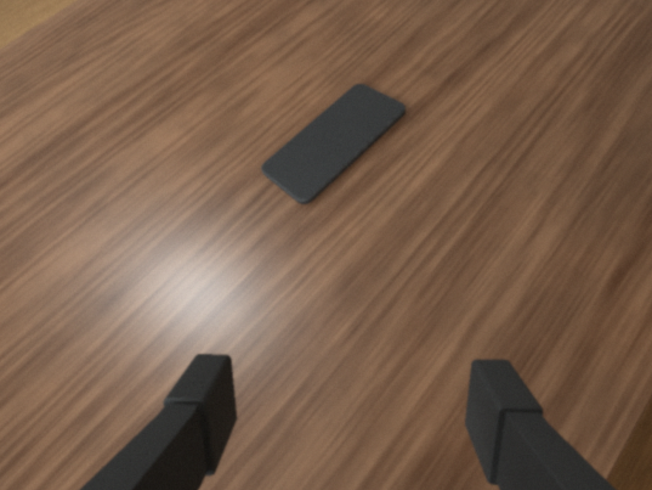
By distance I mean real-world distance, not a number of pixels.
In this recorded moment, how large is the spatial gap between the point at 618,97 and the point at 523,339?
25.4 centimetres

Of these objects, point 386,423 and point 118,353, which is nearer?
point 386,423

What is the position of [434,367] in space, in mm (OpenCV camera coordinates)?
(77, 86, 244)

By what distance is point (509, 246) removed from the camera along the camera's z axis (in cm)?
26.9

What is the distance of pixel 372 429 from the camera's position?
0.777ft

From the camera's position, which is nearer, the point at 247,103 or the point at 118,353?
the point at 118,353

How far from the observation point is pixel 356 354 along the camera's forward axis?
0.26 metres

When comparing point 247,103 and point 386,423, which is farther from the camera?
point 247,103

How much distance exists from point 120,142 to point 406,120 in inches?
13.97

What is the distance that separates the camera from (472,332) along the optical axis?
248 mm

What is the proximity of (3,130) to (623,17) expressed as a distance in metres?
0.81

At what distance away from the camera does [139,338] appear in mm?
309

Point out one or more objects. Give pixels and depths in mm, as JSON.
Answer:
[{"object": "phone", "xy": [332, 142], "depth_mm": 350}]

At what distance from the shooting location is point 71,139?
0.47 m

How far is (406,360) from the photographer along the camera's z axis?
0.25 meters

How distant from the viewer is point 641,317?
22.7cm

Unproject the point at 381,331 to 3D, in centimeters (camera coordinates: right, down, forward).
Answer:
(4.4, 6.5, 26.4)

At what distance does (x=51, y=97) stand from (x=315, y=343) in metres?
0.57
